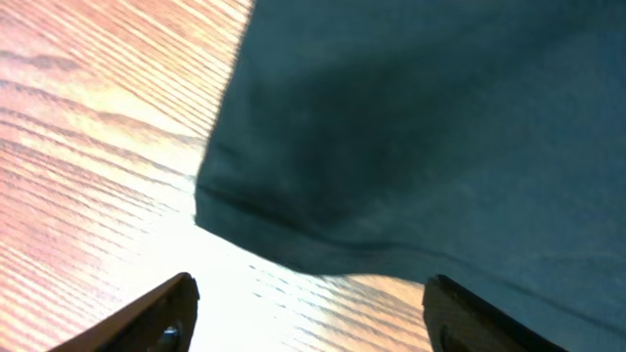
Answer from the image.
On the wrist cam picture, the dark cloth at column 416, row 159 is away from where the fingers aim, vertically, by 1.4 cm up.
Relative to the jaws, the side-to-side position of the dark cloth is 5.1 cm to the right.
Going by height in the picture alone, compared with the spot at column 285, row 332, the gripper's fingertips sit higher.
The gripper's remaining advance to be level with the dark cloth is 7.2 cm.
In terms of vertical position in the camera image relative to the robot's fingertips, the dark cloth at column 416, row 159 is further up.
